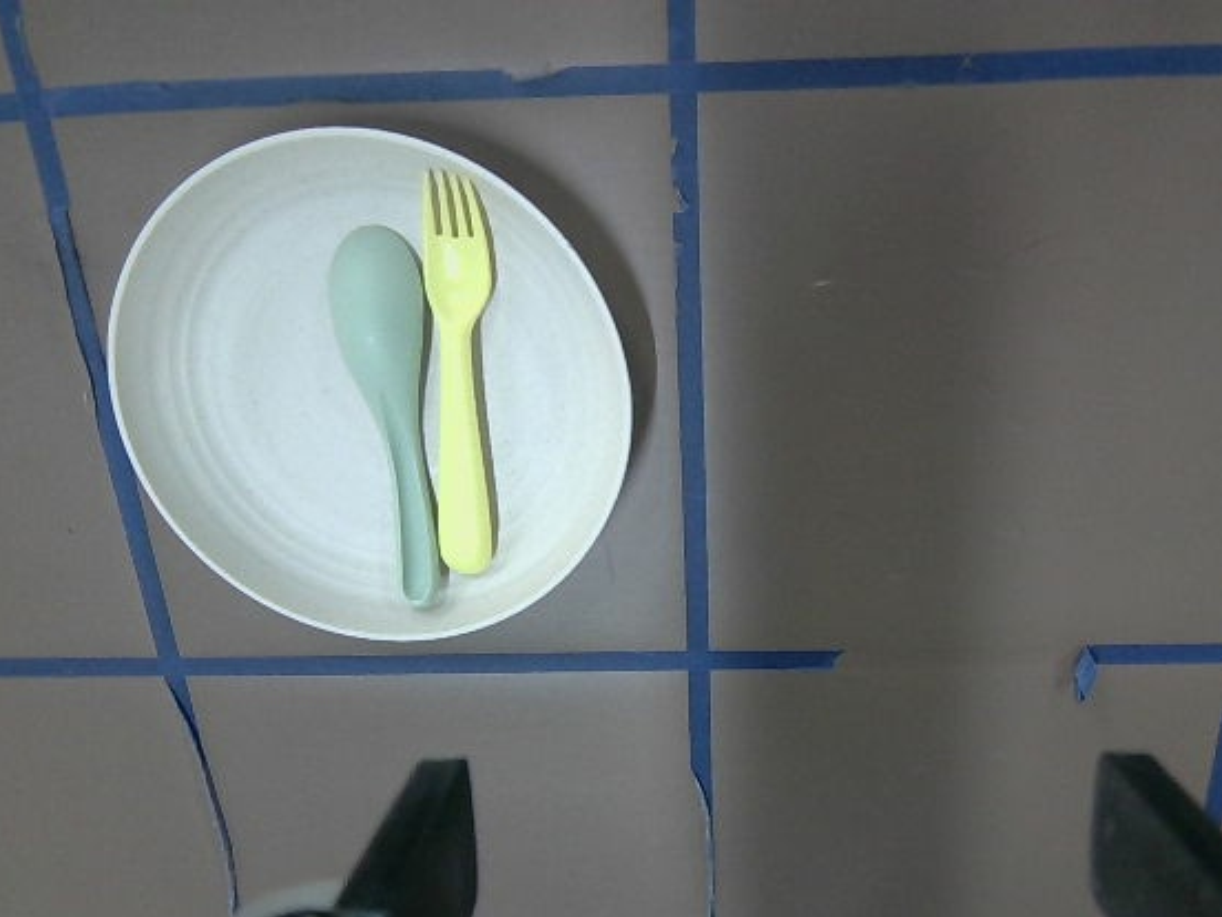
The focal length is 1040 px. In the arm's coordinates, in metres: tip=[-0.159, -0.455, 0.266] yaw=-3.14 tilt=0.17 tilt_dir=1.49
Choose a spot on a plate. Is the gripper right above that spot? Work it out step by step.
Plate: pixel (253, 444)
Where the gripper would land: (758, 380)
Error right in the picture ≈ -0.203 m
Error up in the picture ≈ -0.023 m
Picture right, in the arm's axes = (cos(yaw), sin(yaw)) = (cos(-3.14), sin(-3.14)) = (-1.000, -0.002)
Picture up, in the arm's axes = (-sin(yaw), cos(yaw)) = (0.002, -1.000)
Move = error right · picture right + error up · picture up = -0.203 · (-1.000, -0.002) + (-0.023) · (0.002, -1.000) = (0.203, 0.023) m
Goal = tip + move = (-0.159, -0.455) + (0.203, 0.023) = (0.044, -0.432) m
Distance to move = √(0.203² + 0.023²) = 0.204 m
Lined up (within 0.02 m)? 0.204 ≥ 0.02, so no
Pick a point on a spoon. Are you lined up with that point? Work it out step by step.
Spoon: pixel (375, 282)
Where the gripper would land: (758, 380)
Error right in the picture ≈ -0.142 m
Error up in the picture ≈ 0.042 m
Picture right, in the arm's axes = (cos(yaw), sin(yaw)) = (cos(-3.14), sin(-3.14)) = (-1.000, -0.002)
Picture up, in the arm's axes = (-sin(yaw), cos(yaw)) = (0.002, -1.000)
Move = error right · picture right + error up · picture up = -0.142 · (-1.000, -0.002) + 0.042 · (0.002, -1.000) = (0.142, -0.042) m
Goal = tip + move = (-0.159, -0.455) + (0.142, -0.042) = (-0.017, -0.497) m
Distance to move = √(0.142² + (-0.042)²) = 0.148 m
Lined up (within 0.02 m)? 0.148 ≥ 0.02, so no
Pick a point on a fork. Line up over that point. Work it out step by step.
Fork: pixel (454, 220)
Where the gripper would land: (758, 380)
Error right in the picture ≈ -0.110 m
Error up in the picture ≈ 0.063 m
Picture right, in the arm's axes = (cos(yaw), sin(yaw)) = (cos(-3.14), sin(-3.14)) = (-1.000, -0.002)
Picture up, in the arm's axes = (-sin(yaw), cos(yaw)) = (0.002, -1.000)
Move = error right · picture right + error up · picture up = -0.110 · (-1.000, -0.002) + 0.063 · (0.002, -1.000) = (0.110, -0.063) m
Goal = tip + move = (-0.159, -0.455) + (0.110, -0.063) = (-0.049, -0.518) m
Distance to move = √(0.110² + (-0.063)²) = 0.127 m
Already lined up (within 0.02 m)? 0.127 ≥ 0.02, so no
